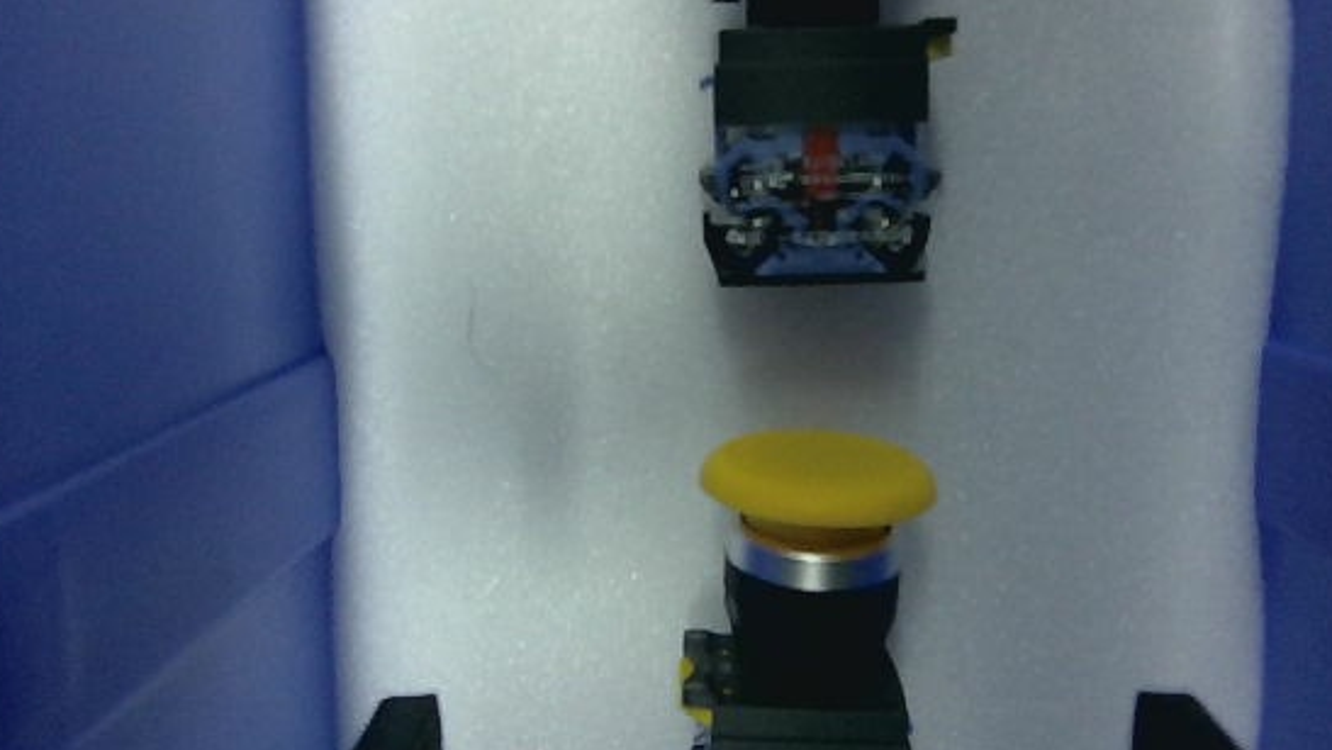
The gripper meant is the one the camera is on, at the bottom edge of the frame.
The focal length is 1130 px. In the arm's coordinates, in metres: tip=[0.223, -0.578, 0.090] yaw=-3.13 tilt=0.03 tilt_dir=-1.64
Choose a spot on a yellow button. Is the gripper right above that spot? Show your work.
Yellow button: at (819, 478)
Where the gripper would land: (786, 646)
Gap right in the picture ≈ 0.006 m
Gap up in the picture ≈ 0.027 m
Picture right, in the arm's axes = (cos(yaw), sin(yaw)) = (cos(-3.13), sin(-3.13)) = (-1.000, -0.012)
Picture up, in the arm's axes = (-sin(yaw), cos(yaw)) = (0.012, -1.000)
Move = gap right * picture right + gap up * picture up = 0.006 * (-1.000, -0.012) + 0.027 * (0.012, -1.000) = (-0.006, -0.027) m
Goal = tip + move = (0.223, -0.578) + (-0.006, -0.027) = (0.217, -0.605) m
Length of the move = sqrt((-0.006)^2 + (-0.027)^2) = 0.028 m
Lined up (within 0.02 m)? 0.028 >= 0.02, so no
